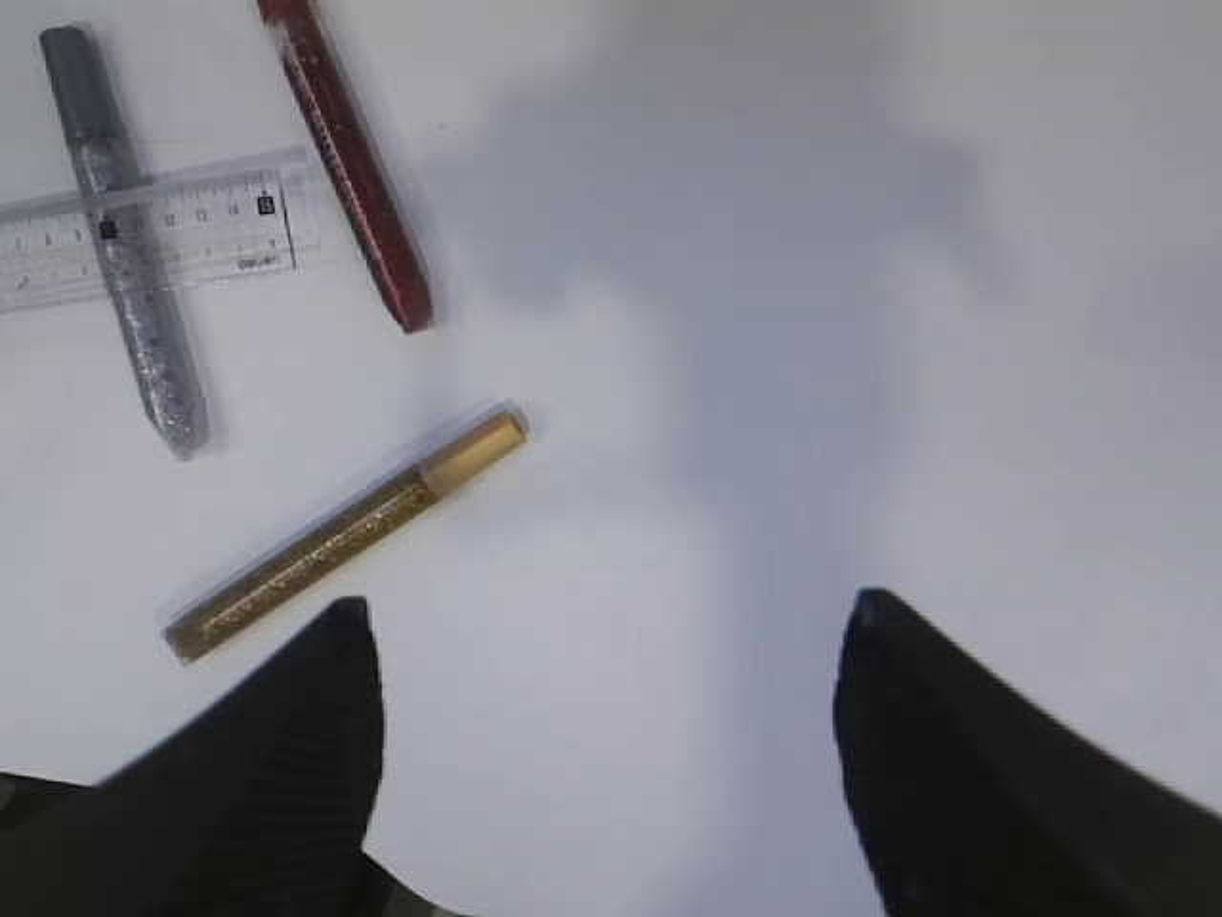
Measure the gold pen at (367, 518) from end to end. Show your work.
Real span: about 13.1 cm
Edge pixels: (171, 649), (523, 416)
Span in the image = sqrt((523 - 171)^2 + (649 - 416)^2) = 422 px
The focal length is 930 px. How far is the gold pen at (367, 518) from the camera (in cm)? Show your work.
Distance = focal length * real span / span in the image = 930 * 13.1 / 422 = 28.9 cm
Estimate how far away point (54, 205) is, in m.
0.279
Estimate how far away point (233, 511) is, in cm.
29.9
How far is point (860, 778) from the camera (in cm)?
11.2
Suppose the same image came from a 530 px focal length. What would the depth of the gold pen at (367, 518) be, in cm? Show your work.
Distance = focal length * real span / span in the image = 530 * 13.1 / 422 = 16.5 cm
